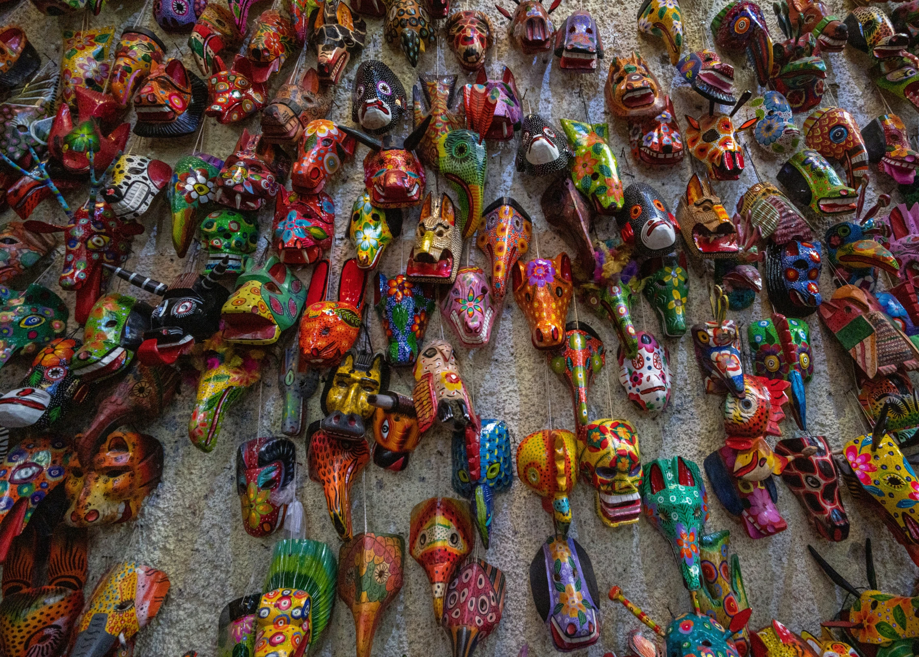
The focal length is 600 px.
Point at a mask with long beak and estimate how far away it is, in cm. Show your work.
Position in the image: (488, 474)
Edge pixels: (485, 549), (489, 420)
Apparent span = √((489 − 485)² + (549 − 420)²) = 129 px
Real span ≈ 18.5 cm
Depth = focal length × real span / apparent span = 600 × 18.5 / 129 = 86.0 cm
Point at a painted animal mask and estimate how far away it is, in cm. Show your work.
Position in the image: (677, 510)
Edge pixels: (665, 459), (696, 590)
Apparent span = √((696 − 665)² + (590 − 459)²) = 135 px
Real span ≈ 19.4 cm
Depth = focal length × real span / apparent span = 600 × 19.4 / 135 = 86.2 cm
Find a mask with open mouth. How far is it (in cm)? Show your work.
Position in the image: (566, 578)
Edge pixels: (553, 536), (577, 649)
Apparent span = √((577 − 553)² + (649 − 536)²) = 116 px
Real span ≈ 15.7 cm
Depth = focal length × real span / apparent span = 600 × 15.7 / 116 = 81.2 cm
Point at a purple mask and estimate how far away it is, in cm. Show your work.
Position in the image: (470, 307)
Edge pixels: (468, 267), (472, 348)
Apparent span = √((472 − 468)² + (348 − 267)²) = 81 px
Real span ≈ 12.2 cm
Depth = focal length × real span / apparent span = 600 × 12.2 / 81 = 90.4 cm
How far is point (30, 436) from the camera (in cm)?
87.2
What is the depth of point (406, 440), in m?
0.873
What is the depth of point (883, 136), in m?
1.199
